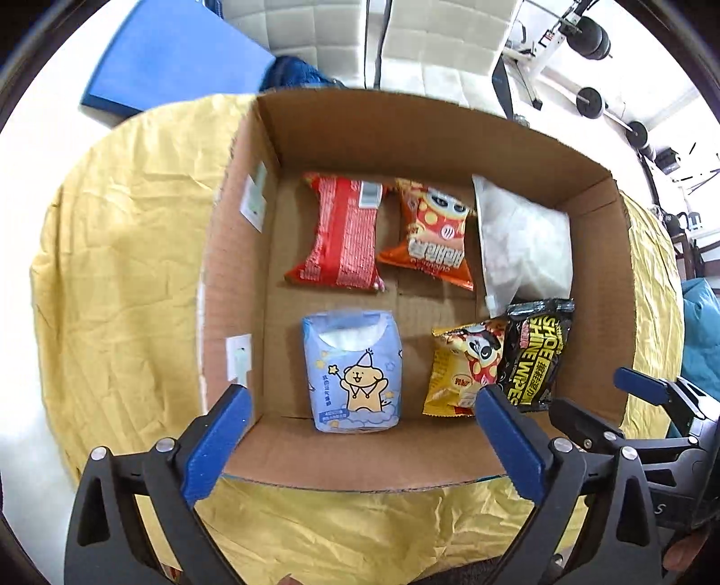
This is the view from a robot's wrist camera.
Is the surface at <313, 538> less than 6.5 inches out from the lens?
no
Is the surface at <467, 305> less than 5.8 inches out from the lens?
no
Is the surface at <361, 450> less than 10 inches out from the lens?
yes
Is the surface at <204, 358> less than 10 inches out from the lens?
yes
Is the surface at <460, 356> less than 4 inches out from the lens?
no
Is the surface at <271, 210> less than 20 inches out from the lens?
yes
